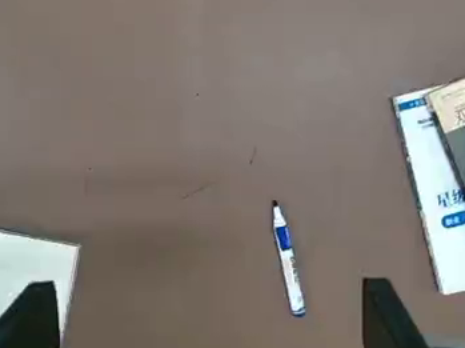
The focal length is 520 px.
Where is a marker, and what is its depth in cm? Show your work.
Pixel: (281, 228)
Edge pixels: (274, 200), (299, 316)
Apparent size = √((299 − 274)² + (316 − 200)²) = 119 px
True size ≈ 13.7 cm
Depth = focal length × true size / apparent size = 520 × 13.7 / 119 = 59.9 cm
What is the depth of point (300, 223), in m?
0.609
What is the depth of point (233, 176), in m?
0.611
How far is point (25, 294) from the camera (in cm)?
12.9
